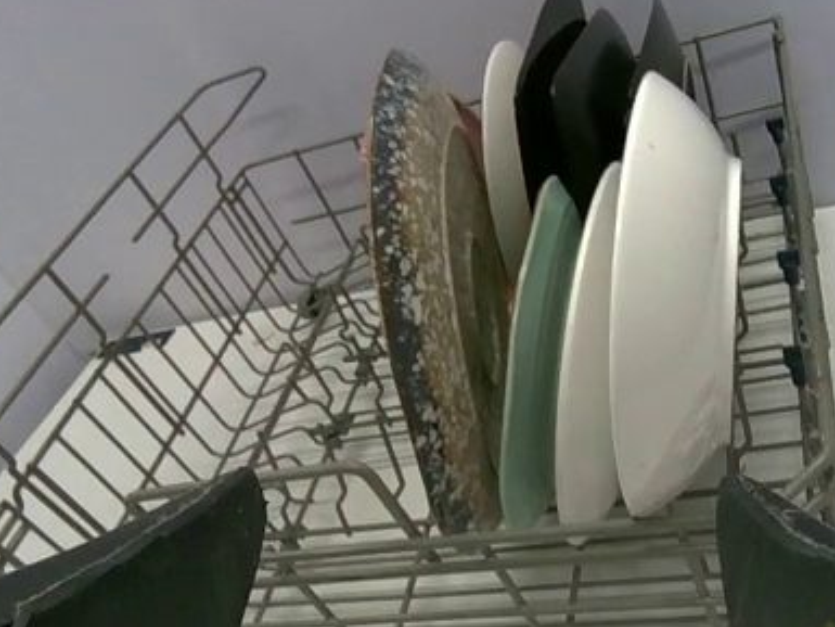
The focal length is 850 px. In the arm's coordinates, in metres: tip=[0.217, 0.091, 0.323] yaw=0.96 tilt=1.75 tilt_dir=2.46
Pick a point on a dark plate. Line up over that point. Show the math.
Dark plate: at (558, 29)
Where the gripper would land: below the picture
Error right in the picture ≈ 0.006 m
Error up in the picture ≈ 0.439 m
Picture right, in the arm's axes = (cos(yaw), sin(yaw)) = (cos(0.96), sin(0.96)) = (0.574, 0.819)
Picture up, in the arm's axes = (-sin(yaw), cos(yaw)) = (-0.819, 0.574)
Move = error right * picture right + error up * picture up = 0.006 * (0.574, 0.819) + 0.439 * (-0.819, 0.574) = (-0.356, 0.257) m
New position = tip + move = (0.217, 0.091) + (-0.356, 0.257) = (-0.139, 0.348) m
Length of the move = sqrt((-0.356)^2 + 0.257^2) = 0.439 m
Already lined up (within 0.02 m)? 0.439 >= 0.02, so no
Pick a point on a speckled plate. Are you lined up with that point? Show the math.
Speckled plate: at (439, 267)
Where the gripper would land: below the picture
Error right in the picture ≈ -0.057 m
Error up in the picture ≈ 0.210 m
Picture right, in the arm's axes = (cos(yaw), sin(yaw)) = (cos(0.96), sin(0.96)) = (0.574, 0.819)
Picture up, in the arm's axes = (-sin(yaw), cos(yaw)) = (-0.819, 0.574)
Move = error right * picture right + error up * picture up = -0.057 * (0.574, 0.819) + 0.210 * (-0.819, 0.574) = (-0.205, 0.074) m
New position = tip + move = (0.217, 0.091) + (-0.205, 0.074) = (0.012, 0.165) m
Length of the move = sqrt((-0.205)^2 + 0.074^2) = 0.218 m
Lined up (within 0.02 m)? 0.218 >= 0.02, so no
